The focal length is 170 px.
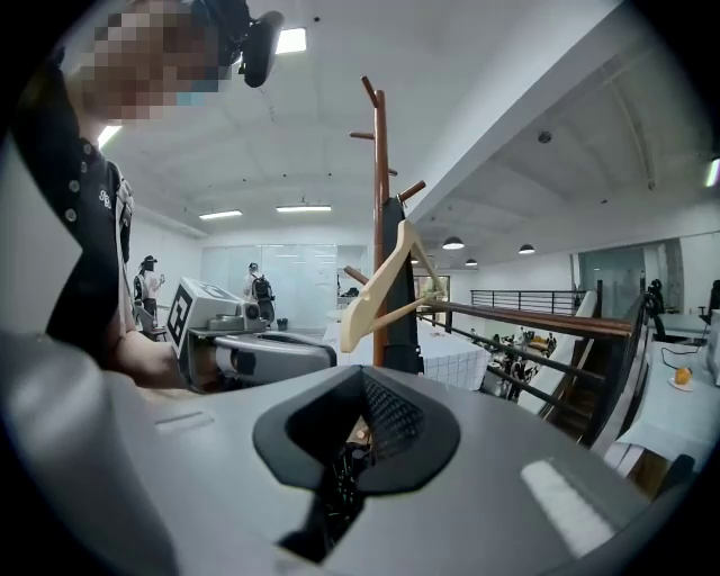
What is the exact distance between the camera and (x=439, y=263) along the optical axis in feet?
20.266

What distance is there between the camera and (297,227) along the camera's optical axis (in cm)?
449.1

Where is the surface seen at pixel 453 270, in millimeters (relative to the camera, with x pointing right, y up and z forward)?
(3748, 515, 6427)

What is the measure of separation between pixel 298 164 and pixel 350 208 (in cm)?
195.7

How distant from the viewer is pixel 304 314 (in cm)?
428.7

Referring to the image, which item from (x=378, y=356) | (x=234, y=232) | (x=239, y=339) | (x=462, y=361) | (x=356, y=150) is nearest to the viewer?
(x=239, y=339)

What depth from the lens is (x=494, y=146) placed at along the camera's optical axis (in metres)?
0.800

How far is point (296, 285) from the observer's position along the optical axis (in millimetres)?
4336

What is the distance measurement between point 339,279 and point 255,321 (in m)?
4.532

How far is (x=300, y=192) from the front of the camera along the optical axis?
386.8cm

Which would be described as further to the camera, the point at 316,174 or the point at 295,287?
the point at 295,287

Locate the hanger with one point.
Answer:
(388,282)

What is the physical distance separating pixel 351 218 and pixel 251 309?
4918mm

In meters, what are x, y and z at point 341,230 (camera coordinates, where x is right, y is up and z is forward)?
(-0.572, 1.495, 4.643)

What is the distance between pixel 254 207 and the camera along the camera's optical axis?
4.209 m

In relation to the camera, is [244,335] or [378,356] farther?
[378,356]

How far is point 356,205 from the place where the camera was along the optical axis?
4.437 meters

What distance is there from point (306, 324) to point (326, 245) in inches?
85.56
